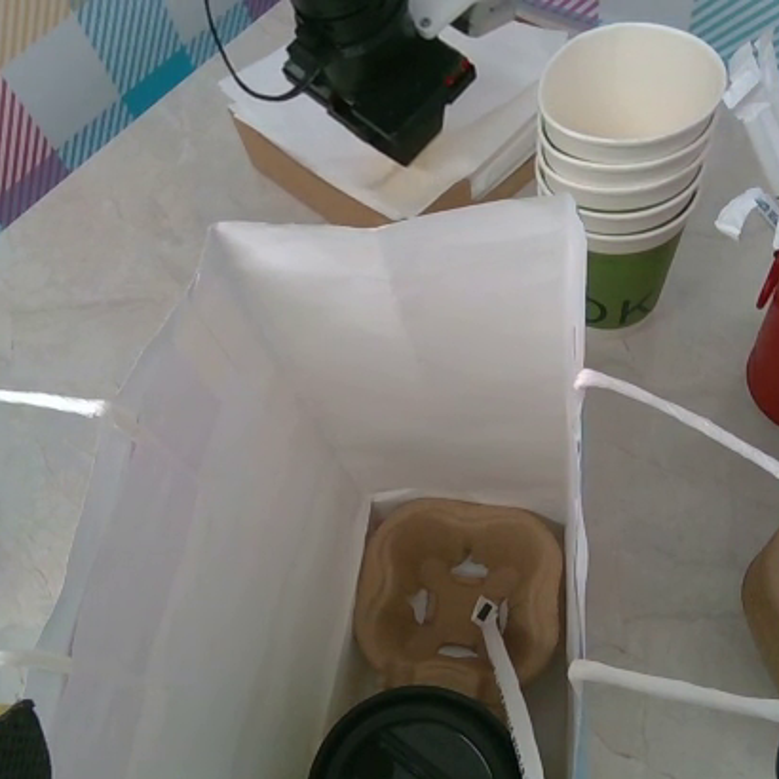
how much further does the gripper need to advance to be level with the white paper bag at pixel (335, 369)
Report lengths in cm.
20.8 centimeters.
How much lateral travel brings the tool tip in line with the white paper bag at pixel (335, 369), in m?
It's 0.028 meters left.
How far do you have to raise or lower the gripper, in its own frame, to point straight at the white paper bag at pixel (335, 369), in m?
The gripper should go 0.025 meters down.
